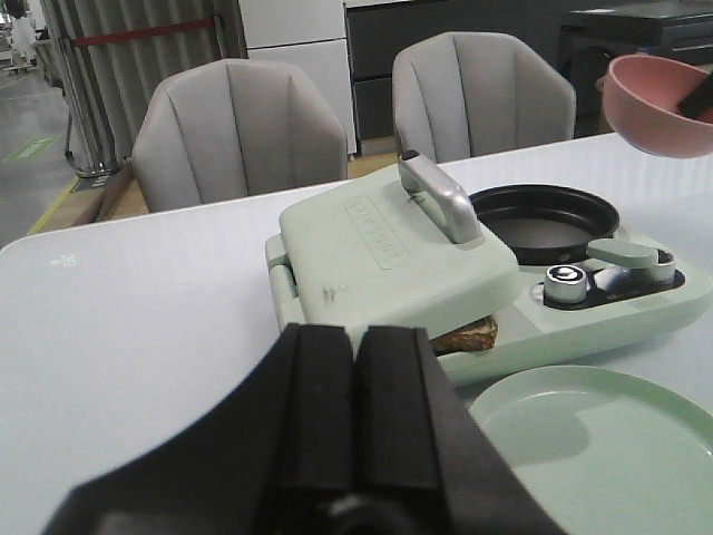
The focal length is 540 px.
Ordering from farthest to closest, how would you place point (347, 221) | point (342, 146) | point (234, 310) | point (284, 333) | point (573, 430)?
1. point (342, 146)
2. point (234, 310)
3. point (347, 221)
4. point (573, 430)
5. point (284, 333)

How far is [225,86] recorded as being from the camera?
51.87 inches

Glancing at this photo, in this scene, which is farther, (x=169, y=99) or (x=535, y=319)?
(x=169, y=99)

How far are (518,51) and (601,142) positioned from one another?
0.485m

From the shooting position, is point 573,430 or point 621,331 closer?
point 573,430

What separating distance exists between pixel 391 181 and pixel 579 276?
0.205 metres

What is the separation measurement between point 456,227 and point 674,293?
0.194 metres

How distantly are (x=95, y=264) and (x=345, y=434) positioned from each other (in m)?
0.748

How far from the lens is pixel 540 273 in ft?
1.645

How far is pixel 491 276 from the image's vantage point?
15.52 inches

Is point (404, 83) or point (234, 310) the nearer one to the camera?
point (234, 310)

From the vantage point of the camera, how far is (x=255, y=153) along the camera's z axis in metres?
1.341

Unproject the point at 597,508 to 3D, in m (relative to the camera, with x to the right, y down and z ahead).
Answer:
(0.151, 0.167, 0.346)

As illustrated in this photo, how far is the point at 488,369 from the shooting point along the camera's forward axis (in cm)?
42.4

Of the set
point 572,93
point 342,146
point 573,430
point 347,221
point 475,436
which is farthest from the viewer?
point 572,93

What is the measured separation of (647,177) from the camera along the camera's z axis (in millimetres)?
837

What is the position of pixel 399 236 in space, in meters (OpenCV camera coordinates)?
(0.036, -0.005, 0.467)

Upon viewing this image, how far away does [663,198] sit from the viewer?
0.761 metres

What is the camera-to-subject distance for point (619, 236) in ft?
1.802

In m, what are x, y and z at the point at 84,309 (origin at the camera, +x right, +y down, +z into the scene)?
(-0.319, 0.077, 0.643)

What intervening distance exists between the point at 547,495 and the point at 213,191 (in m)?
1.121

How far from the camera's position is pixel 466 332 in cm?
40.6

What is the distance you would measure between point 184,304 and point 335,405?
0.579 m
